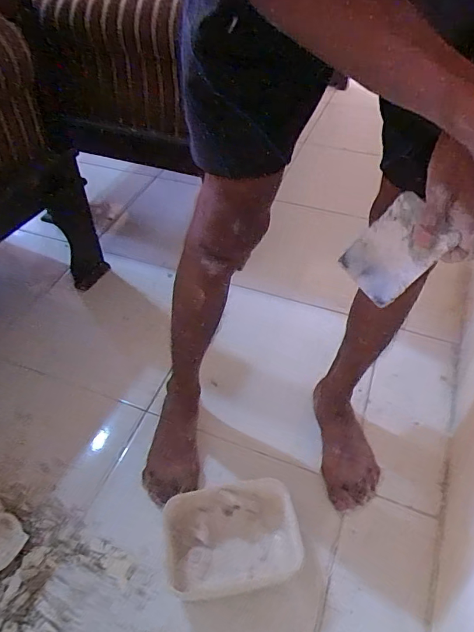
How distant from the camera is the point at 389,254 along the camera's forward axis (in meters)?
0.46

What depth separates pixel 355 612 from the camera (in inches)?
25.95

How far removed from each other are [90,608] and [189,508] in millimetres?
199

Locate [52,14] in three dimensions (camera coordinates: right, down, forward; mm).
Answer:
(-363, -593, 850)

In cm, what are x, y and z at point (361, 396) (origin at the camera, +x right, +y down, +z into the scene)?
(24.6, 15.9, 88.7)

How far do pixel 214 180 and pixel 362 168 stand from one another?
2.757 feet

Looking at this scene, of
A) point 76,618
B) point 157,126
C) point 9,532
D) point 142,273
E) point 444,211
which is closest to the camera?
point 444,211

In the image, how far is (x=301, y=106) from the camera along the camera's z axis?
478mm

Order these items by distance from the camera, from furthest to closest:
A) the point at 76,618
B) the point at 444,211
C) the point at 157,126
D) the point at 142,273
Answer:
the point at 142,273 → the point at 157,126 → the point at 76,618 → the point at 444,211

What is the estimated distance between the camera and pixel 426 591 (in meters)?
0.67

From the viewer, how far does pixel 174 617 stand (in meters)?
0.65

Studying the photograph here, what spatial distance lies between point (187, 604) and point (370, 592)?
0.896 ft

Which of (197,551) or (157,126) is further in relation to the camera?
(157,126)

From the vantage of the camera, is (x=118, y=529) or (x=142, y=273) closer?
(x=118, y=529)

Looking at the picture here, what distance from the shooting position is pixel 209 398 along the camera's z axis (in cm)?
83.2

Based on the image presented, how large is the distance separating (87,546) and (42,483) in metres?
0.15

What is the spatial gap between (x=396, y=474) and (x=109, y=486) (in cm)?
51.1

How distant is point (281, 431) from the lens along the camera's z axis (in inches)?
35.04

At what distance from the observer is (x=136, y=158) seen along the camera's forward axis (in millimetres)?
982

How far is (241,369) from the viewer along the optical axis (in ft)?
2.93

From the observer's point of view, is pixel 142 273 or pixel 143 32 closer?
pixel 143 32

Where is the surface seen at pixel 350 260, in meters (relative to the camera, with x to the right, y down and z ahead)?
(0.126, -0.062, 0.492)

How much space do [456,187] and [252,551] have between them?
0.58 metres
